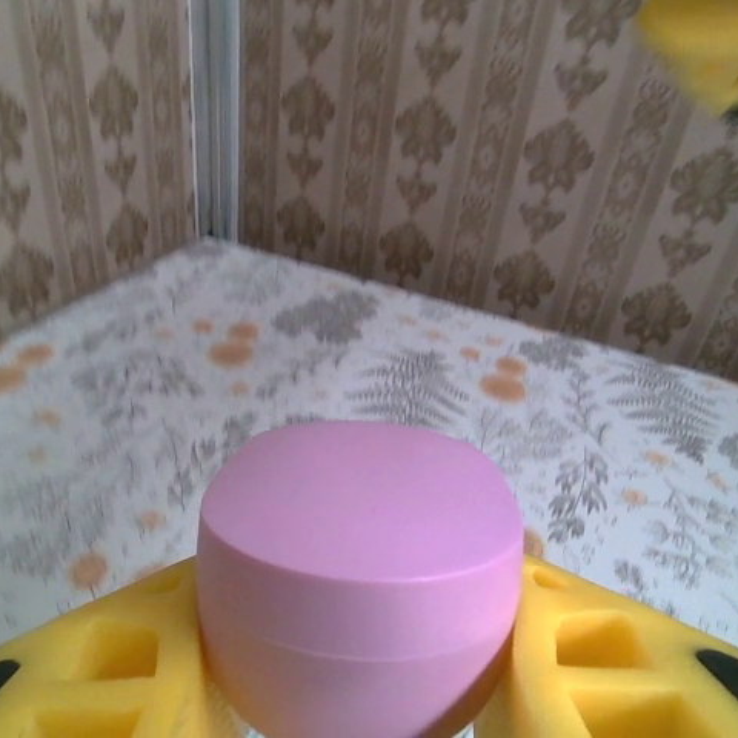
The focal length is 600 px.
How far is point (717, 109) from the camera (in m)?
0.151
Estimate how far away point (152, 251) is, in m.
0.714
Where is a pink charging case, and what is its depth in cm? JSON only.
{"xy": [362, 572], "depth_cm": 5.7}
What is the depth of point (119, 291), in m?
0.600
